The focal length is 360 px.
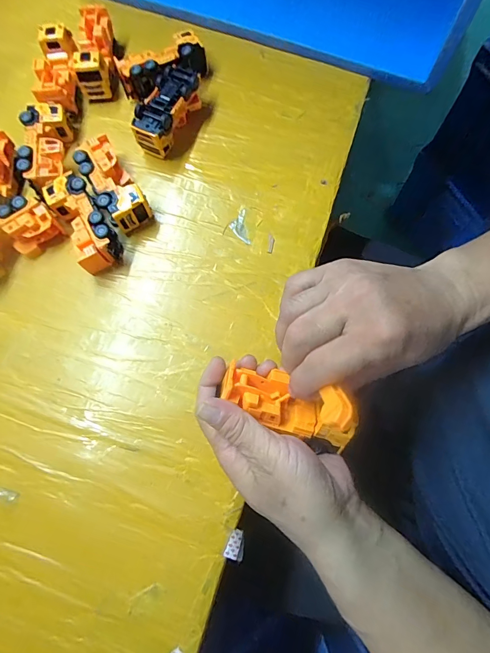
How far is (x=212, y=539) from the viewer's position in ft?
1.01

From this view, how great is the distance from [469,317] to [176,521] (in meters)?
0.28

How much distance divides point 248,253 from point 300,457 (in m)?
0.22

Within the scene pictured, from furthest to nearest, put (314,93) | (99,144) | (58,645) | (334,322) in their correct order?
1. (314,93)
2. (99,144)
3. (58,645)
4. (334,322)

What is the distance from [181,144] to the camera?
418mm

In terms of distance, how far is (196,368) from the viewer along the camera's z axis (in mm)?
350

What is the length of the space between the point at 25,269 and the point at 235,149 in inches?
10.62

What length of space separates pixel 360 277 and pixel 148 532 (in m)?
0.28

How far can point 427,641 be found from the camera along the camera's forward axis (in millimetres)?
229

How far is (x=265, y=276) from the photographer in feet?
1.22

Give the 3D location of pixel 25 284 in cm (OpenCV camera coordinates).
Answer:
(-23.3, -4.4, 38.1)

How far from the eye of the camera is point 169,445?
0.33 meters

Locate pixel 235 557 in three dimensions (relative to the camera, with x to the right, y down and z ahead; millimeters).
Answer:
(-8, 196, 305)

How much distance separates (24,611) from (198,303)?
301 millimetres

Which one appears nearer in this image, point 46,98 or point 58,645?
point 58,645

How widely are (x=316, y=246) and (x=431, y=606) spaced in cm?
31.2

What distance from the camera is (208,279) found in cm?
37.4

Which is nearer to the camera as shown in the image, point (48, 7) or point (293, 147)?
point (293, 147)

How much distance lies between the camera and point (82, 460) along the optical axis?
1.077ft

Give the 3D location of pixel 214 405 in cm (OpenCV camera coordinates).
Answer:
(-2.1, 5.3, 24.3)

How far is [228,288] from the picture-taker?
1.215ft

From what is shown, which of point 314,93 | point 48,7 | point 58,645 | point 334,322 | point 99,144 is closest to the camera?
point 334,322

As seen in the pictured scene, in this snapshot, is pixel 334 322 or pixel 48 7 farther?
pixel 48 7
